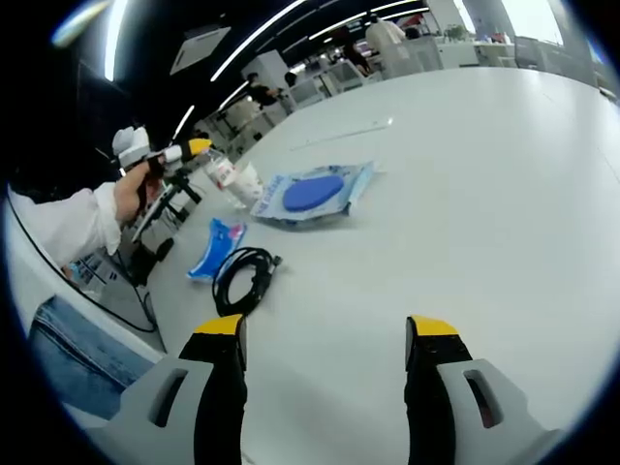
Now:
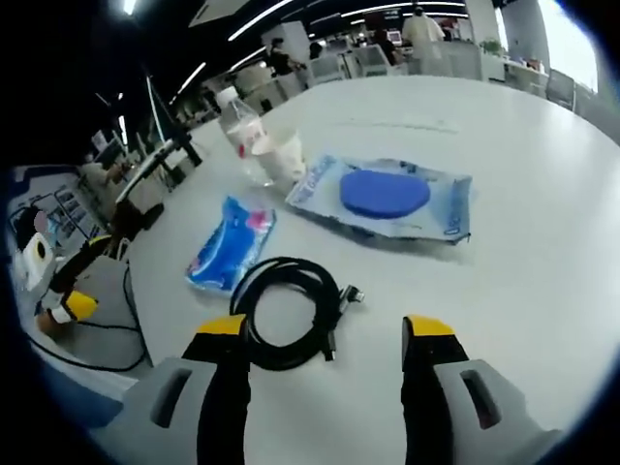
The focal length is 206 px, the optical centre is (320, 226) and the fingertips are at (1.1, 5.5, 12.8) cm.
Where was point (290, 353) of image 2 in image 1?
[240, 306]
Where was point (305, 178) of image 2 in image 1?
[262, 196]
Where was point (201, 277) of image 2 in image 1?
[197, 273]
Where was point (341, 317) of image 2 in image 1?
[272, 277]
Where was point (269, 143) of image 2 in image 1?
[235, 176]
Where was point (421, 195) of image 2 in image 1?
[335, 186]
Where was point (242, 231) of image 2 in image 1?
[225, 241]
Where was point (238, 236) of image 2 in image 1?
[223, 245]
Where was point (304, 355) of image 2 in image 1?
[248, 305]
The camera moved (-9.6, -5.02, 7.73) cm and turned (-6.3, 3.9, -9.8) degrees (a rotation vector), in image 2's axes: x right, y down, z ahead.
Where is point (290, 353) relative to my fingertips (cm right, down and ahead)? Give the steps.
Match in image 1: (240, 306)
Lens distortion: too large to triangulate
Depth by eye ≈ 14.2 cm
Right of the camera ≈ -2.5 cm
Down from the camera ≈ 10.2 cm
Offset = (right, down, depth) − fingertips = (-2.5, 10.2, 14.2) − (1.1, 5.5, 12.8) = (-3.6, 4.7, 1.4) cm
Between the fingers? no
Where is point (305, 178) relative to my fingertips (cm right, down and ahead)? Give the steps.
Match in image 1: (262, 196)
Lens distortion: small
Without the rotation = (262, 196) rotated by (6.3, -3.9, 9.8) degrees = (253, 160)
Shift in x = 253 − 305 = -52 px
Pixels from centre = 253 − 320 = -67 px
Depth = (focal length × move right − pixels from centre × move ahead) / shift = (206 × (-9.6) − (-67) × 7.73) / (-52) = (-1977.6 − (-517.91)) / (-52) = -1459.69 / (-52) = 28.1 cm
Right of the camera ≈ -2.1 cm
Down from the camera ≈ -6.7 cm
Offset = (right, down, depth) − fingertips = (-2.1, -6.7, 28.1) − (1.1, 5.5, 12.8) = (-3.2, -12.2, 15.3) cm
Between the fingers? no
